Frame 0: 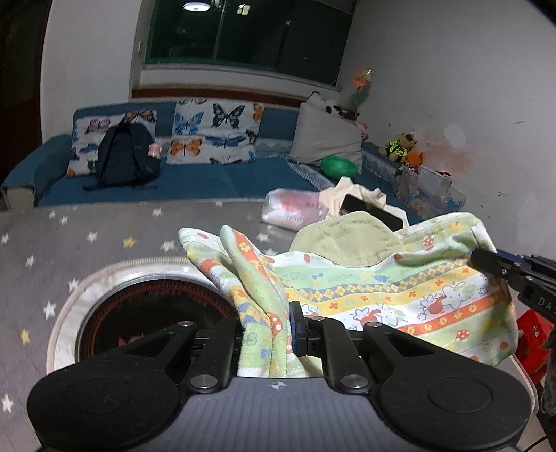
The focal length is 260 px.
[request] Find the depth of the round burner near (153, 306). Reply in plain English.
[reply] From the viewpoint of this photo, the round burner near (153, 306) is 0.31 meters away.
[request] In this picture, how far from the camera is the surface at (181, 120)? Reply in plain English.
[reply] The distance between the lens and the surface at (181, 120) is 1.46 meters.
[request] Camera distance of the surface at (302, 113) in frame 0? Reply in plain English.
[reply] The image puts the surface at (302, 113) in frame 0 at a depth of 1.75 meters.
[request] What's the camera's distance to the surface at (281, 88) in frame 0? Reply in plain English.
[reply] The camera sees the surface at (281, 88) in frame 0 at a depth of 2.19 meters.
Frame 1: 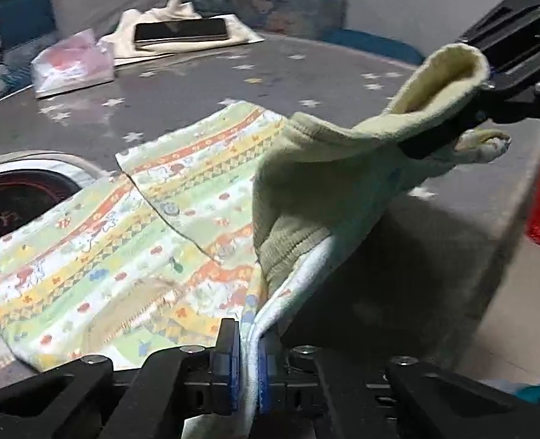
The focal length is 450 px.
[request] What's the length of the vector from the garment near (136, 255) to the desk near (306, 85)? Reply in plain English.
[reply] The distance of the garment near (136, 255) from the desk near (306, 85) is about 0.36 meters.
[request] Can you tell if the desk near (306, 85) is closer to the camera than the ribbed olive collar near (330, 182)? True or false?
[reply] false
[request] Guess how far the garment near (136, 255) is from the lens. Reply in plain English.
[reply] From the viewpoint of this photo, the garment near (136, 255) is 0.29 meters away.
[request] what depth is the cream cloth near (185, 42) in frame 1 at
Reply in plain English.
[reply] Relative to the camera, the cream cloth near (185, 42) in frame 1 sits at a depth of 0.69 meters.
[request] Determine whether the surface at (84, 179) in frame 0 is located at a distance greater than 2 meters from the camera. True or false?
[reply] false
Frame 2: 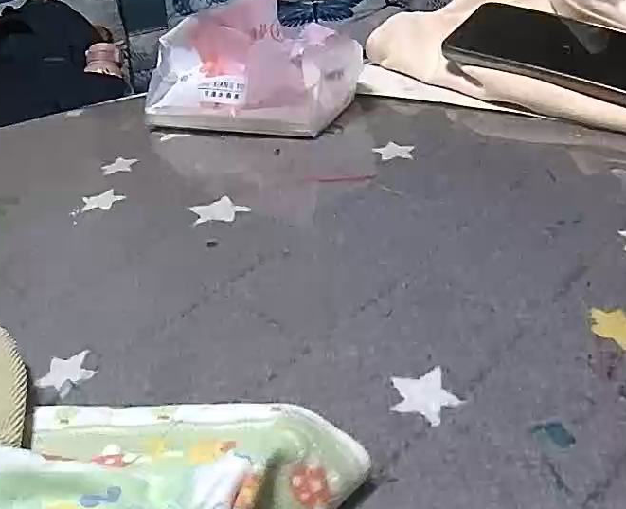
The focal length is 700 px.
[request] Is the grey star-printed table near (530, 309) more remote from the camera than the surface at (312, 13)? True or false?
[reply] false
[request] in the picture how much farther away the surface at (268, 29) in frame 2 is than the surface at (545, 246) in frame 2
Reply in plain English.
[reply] The surface at (268, 29) in frame 2 is more remote from the camera than the surface at (545, 246) in frame 2 by 0.10 meters.
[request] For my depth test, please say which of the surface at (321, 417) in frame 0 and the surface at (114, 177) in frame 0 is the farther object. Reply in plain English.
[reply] Seen from the camera, of the surface at (321, 417) in frame 0 and the surface at (114, 177) in frame 0 the further one is the surface at (114, 177) in frame 0.
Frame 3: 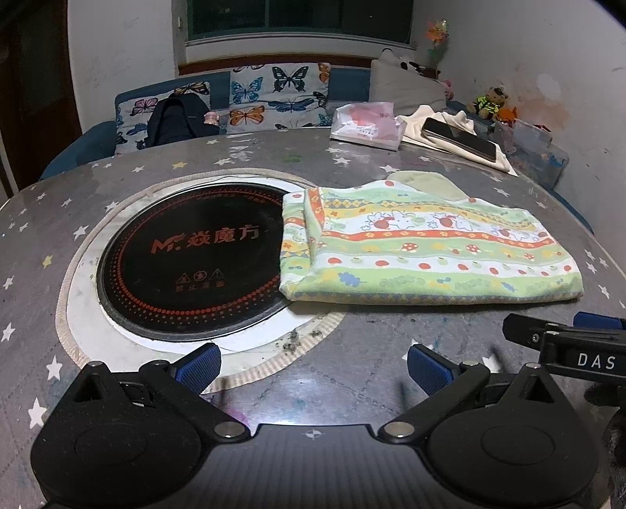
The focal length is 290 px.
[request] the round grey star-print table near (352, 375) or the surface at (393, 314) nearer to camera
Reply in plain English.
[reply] Of the round grey star-print table near (352, 375) and the surface at (393, 314), the camera is closer to the round grey star-print table near (352, 375).
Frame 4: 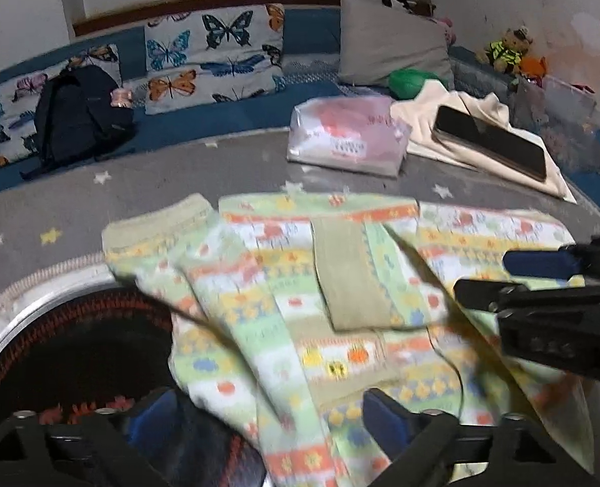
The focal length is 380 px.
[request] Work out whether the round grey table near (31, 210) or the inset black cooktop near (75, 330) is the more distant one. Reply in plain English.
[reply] From the camera's viewpoint, the farther of the round grey table near (31, 210) and the inset black cooktop near (75, 330) is the round grey table.
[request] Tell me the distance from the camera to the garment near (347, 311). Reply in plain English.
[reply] Measured from the camera, the garment near (347, 311) is 0.24 meters away.
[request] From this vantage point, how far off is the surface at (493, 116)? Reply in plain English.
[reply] The surface at (493, 116) lies at roughly 0.46 meters from the camera.
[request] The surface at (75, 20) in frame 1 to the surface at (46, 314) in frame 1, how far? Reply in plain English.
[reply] The estimated distance from the surface at (46, 314) in frame 1 to the surface at (75, 20) in frame 1 is 1.89 meters.
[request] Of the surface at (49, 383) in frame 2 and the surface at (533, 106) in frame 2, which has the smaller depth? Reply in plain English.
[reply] Comparing how far the surface at (49, 383) in frame 2 and the surface at (533, 106) in frame 2 are from the camera, the nearer is the surface at (49, 383) in frame 2.
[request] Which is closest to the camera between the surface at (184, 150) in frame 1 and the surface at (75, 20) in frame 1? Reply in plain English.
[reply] Of the surface at (184, 150) in frame 1 and the surface at (75, 20) in frame 1, the shallower in depth is the surface at (184, 150) in frame 1.
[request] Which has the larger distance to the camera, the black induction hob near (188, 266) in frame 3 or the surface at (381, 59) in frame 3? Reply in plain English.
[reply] In terms of distance to the camera, between the black induction hob near (188, 266) in frame 3 and the surface at (381, 59) in frame 3 the larger belongs to the surface at (381, 59) in frame 3.
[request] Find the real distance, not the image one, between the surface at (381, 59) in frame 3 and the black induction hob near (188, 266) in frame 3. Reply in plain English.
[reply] The surface at (381, 59) in frame 3 and the black induction hob near (188, 266) in frame 3 sit about 2.10 meters from each other.
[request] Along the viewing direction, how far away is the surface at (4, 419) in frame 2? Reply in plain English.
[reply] The image puts the surface at (4, 419) in frame 2 at a depth of 0.20 meters.
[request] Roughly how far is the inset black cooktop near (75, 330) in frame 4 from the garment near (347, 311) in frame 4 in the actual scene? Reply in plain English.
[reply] In the real scene, the inset black cooktop near (75, 330) in frame 4 and the garment near (347, 311) in frame 4 are separated by 0.20 meters, point to point.
